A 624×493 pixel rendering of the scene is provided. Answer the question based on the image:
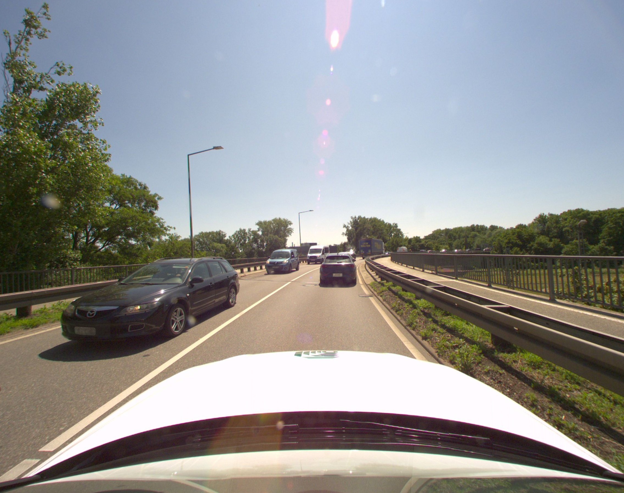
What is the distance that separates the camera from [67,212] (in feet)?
32.0

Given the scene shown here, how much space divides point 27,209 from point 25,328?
5436 mm

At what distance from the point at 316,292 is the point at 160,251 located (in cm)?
1391

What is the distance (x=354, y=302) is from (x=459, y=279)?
5.00 m

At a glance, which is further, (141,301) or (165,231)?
(165,231)

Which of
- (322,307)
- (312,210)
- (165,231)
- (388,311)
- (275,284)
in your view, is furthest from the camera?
(312,210)

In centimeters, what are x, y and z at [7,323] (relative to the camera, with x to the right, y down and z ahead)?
(-621, 156, 542)

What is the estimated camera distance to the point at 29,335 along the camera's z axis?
5178mm

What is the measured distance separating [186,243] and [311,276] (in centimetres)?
915

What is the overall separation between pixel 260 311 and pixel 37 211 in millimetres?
8455

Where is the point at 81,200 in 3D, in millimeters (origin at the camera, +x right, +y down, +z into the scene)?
(-8504, -1655, 9858)

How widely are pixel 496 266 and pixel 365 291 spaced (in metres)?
4.29

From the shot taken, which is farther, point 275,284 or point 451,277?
point 275,284

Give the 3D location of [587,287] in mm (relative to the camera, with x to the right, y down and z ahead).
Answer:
(6335, 944, 6097)

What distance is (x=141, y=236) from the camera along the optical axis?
699 inches

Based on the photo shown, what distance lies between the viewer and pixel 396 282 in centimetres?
784

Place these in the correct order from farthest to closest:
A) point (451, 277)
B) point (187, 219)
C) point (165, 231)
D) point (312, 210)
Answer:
point (312, 210) > point (187, 219) > point (165, 231) > point (451, 277)

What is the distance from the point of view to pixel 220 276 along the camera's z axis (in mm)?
6996

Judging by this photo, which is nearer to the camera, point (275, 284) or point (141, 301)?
point (141, 301)

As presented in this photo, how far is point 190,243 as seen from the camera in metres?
19.0

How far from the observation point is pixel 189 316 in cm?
539

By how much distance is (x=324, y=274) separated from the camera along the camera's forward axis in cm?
1165

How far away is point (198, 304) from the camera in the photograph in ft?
18.5
